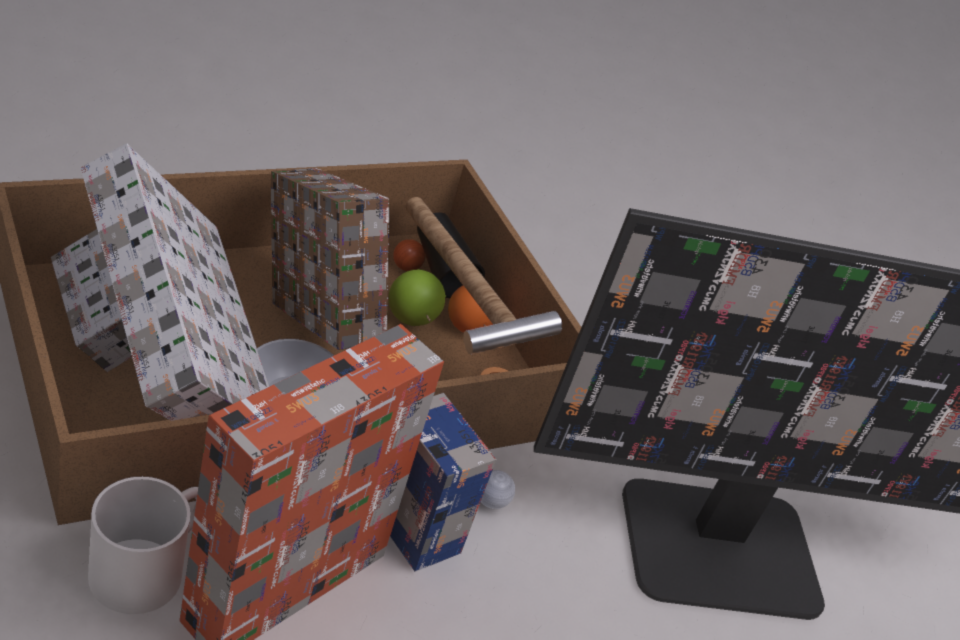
Operator: So how far away from us is point (722,470) in this picture (feet)?
Robot: 4.2 ft.
Operator: how far apart the box seen at (442,488) and the ball seen at (498,490)
Measure in feet.
Robot: Close to 0.5 ft.
Operator: Is point (331,151) farther from the camera than the ball seen at (498,490), or is it the other way around?
Robot: Point (331,151) is further.
Operator: Of the two, the box seen at (442,488) and point (529,228), which is closest to the camera?
Robot: Closer: the box seen at (442,488)
Operator: i need the depth for point (862,318)
Measure in feet.
Robot: Roughly 3.7 ft.
Operator: Now determine: point (876,247) or point (761,504), which is farther from the camera?
Robot: I think point (876,247).
